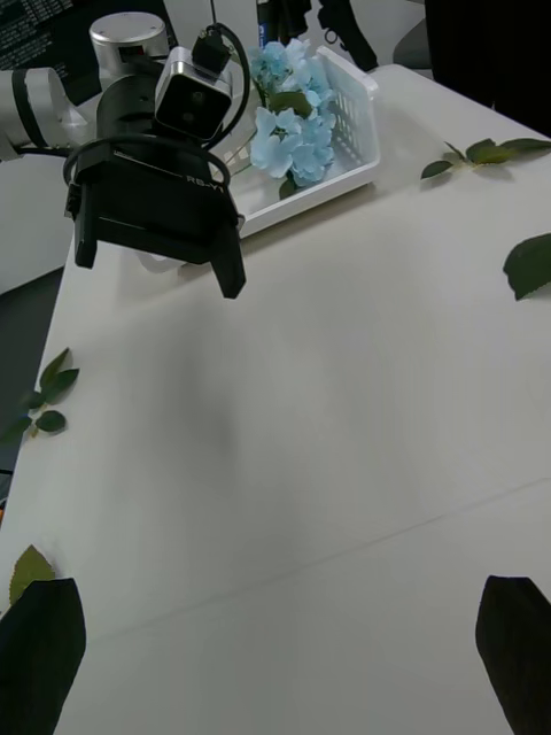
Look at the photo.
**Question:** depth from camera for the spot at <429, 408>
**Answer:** approximately 36.6 cm

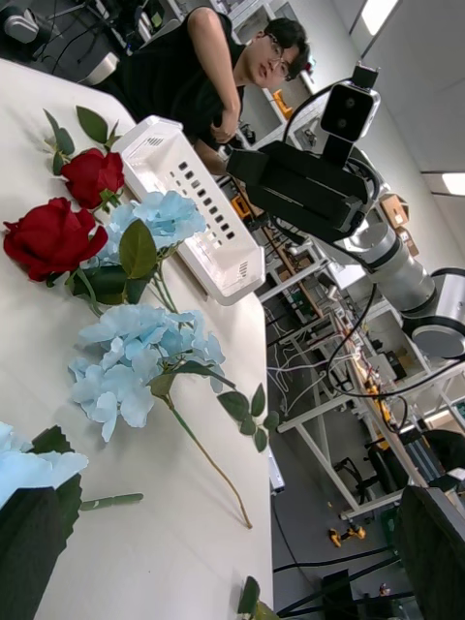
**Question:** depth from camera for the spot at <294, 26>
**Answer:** approximately 129.5 cm

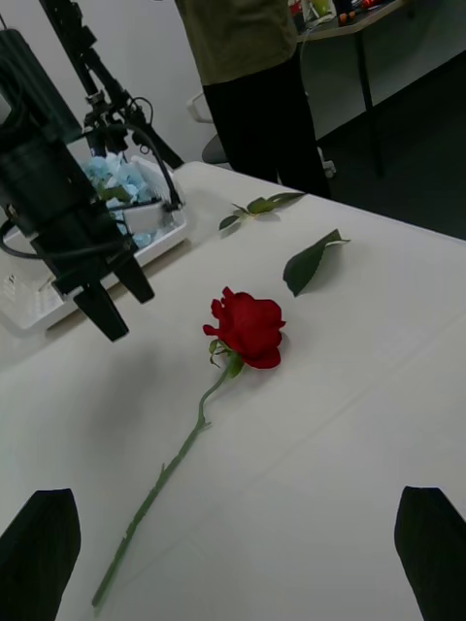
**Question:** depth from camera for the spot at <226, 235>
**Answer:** approximately 65.4 cm

